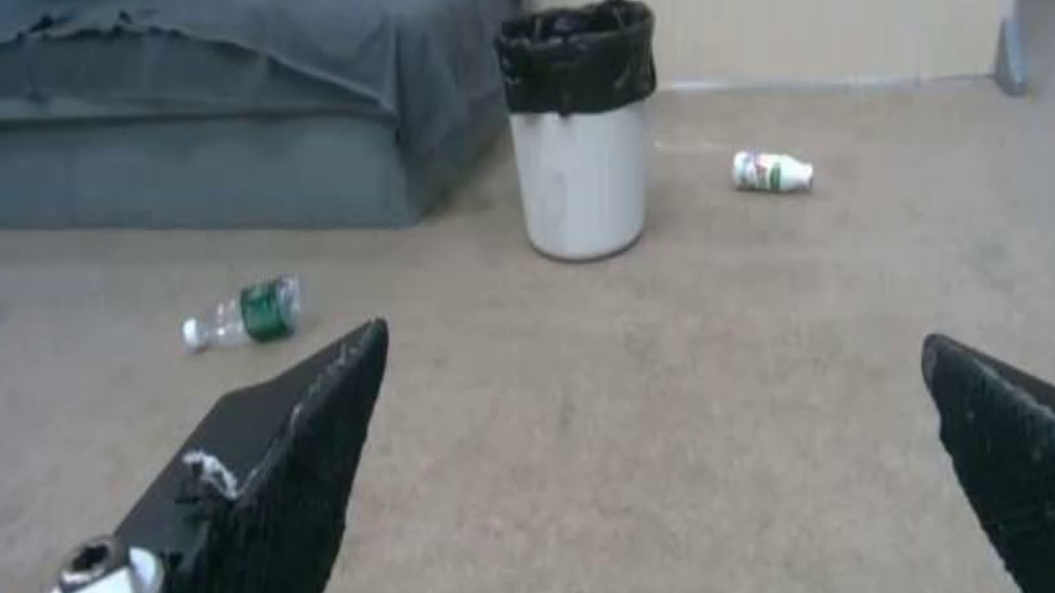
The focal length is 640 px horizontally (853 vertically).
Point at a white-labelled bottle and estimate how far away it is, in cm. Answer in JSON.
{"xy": [772, 171], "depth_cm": 114.1}
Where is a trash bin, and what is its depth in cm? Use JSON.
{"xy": [583, 135], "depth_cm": 93.0}
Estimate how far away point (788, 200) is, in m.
1.133
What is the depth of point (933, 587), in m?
0.531
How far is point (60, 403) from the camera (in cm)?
85.7
